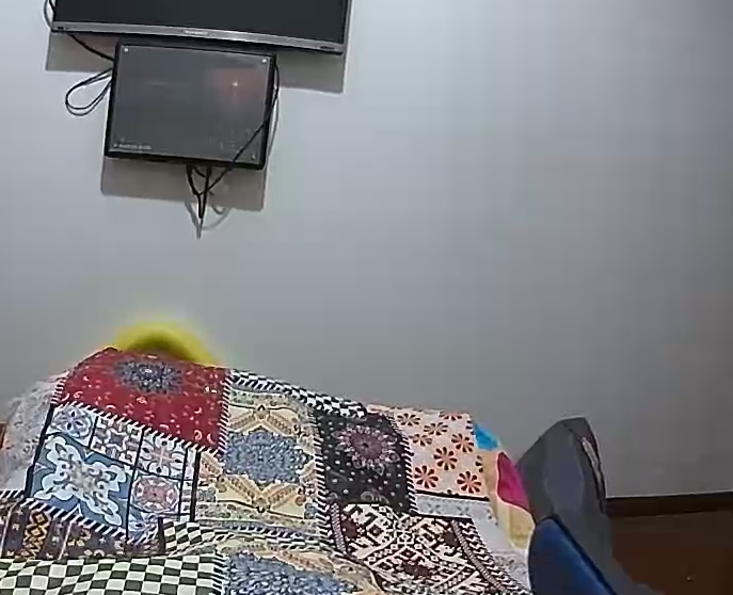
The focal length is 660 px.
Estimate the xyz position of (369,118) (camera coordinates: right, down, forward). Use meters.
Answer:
(0.017, -0.462, 1.660)

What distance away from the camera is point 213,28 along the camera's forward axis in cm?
146.5

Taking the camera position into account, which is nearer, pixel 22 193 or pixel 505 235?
pixel 22 193

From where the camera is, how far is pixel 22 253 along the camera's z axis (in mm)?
1532

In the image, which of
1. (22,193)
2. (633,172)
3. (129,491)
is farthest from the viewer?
(633,172)

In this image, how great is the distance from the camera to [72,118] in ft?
4.924

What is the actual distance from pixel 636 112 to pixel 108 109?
4.881 feet

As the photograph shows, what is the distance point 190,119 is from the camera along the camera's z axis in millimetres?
1493

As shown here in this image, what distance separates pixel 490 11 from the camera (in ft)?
5.489

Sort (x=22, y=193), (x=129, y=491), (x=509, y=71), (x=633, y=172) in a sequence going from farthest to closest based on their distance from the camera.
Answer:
(x=633, y=172)
(x=509, y=71)
(x=22, y=193)
(x=129, y=491)

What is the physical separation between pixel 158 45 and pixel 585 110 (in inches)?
46.40

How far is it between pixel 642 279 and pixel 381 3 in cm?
111.2

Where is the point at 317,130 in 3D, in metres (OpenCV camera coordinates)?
(-0.117, -0.426, 1.637)

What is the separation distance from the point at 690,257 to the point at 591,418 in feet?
1.995

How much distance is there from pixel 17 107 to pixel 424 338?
49.27 inches

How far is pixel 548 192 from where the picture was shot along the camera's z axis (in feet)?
5.893

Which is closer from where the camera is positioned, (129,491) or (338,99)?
(129,491)

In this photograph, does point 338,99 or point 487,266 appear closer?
point 338,99

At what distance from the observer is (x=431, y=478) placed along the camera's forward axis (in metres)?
0.963

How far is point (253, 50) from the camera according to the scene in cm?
150.9

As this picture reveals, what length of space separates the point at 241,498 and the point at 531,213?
126.8cm

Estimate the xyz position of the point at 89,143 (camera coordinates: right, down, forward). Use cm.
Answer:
(-68.9, -40.0, 152.3)

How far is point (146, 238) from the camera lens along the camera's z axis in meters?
1.599
